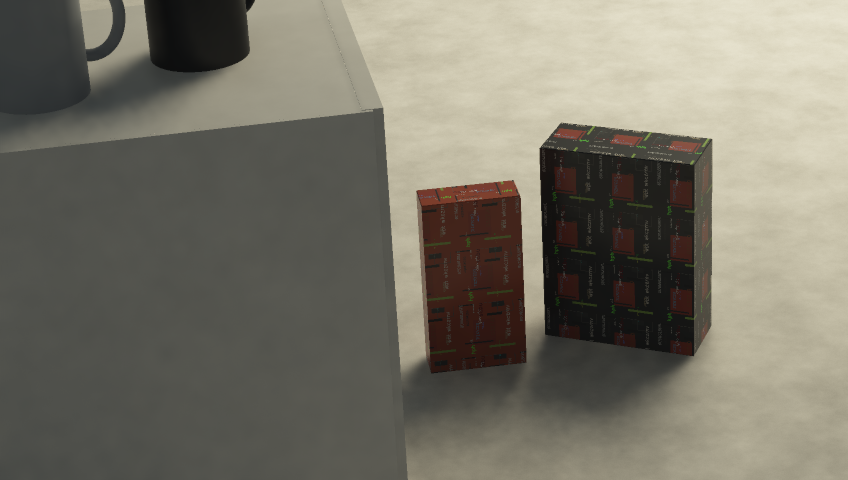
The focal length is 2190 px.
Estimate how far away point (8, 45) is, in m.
1.652
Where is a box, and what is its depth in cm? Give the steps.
Pixel: (627, 237)
Opposite edges: (624, 345), (626, 129)
Size in the image = sqrt((626 - 624)^2 + (345 - 129)^2) = 216 px
Actual size: about 22.0 cm
Depth = focal length * actual size / size in the image = 2190 * 22.0 / 216 = 223.1 cm
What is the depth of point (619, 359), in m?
2.186
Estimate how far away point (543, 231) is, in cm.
218.6
